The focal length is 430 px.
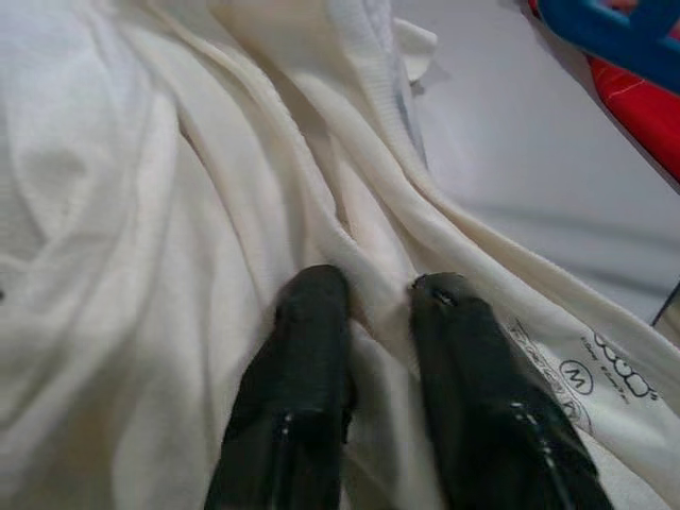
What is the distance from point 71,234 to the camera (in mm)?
82

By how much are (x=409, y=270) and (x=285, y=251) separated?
31 millimetres

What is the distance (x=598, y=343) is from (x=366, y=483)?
7.0cm

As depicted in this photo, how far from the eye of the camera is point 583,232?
15.5 cm

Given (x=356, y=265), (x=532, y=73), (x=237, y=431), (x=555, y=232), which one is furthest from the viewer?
(x=532, y=73)

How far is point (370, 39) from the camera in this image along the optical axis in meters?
0.104

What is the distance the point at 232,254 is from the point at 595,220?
5.38 inches

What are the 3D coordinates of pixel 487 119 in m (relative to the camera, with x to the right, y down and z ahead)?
(0.065, -0.065, 0.190)

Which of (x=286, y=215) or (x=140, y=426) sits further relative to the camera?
(x=286, y=215)

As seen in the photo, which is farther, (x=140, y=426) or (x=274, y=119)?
(x=274, y=119)

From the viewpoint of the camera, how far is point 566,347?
105 millimetres

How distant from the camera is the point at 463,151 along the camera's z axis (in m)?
0.176

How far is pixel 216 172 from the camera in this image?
0.355ft

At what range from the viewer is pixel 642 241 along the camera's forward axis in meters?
0.156

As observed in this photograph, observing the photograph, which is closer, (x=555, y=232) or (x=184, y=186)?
(x=184, y=186)

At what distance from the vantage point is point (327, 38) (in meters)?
0.104

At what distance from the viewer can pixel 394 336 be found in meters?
0.091

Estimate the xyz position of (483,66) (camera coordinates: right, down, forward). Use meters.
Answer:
(0.072, -0.100, 0.213)

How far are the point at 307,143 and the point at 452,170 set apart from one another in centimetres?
7.2

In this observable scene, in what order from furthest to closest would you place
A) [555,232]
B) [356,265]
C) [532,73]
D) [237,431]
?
[532,73], [555,232], [356,265], [237,431]

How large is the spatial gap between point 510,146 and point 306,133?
4.16 inches

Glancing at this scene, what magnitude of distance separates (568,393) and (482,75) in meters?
0.166

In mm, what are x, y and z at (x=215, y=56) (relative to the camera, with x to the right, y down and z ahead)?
(-36, -58, 117)
